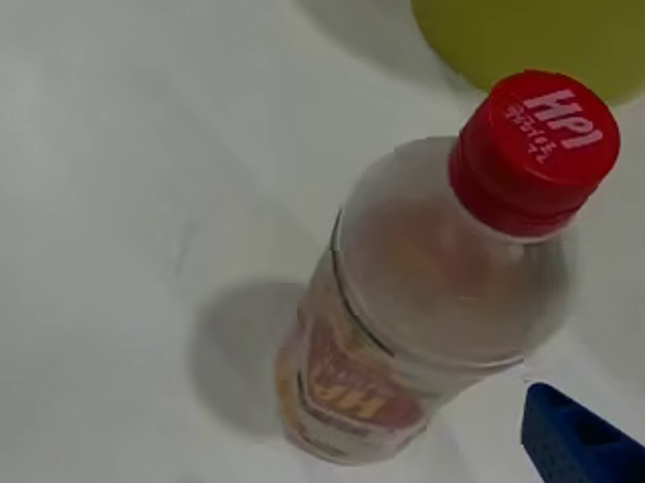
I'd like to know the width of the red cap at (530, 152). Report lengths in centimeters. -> 2.8 centimeters.
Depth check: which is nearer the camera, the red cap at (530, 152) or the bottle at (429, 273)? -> The red cap.
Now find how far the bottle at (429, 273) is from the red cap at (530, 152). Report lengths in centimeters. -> 4.5 centimeters.
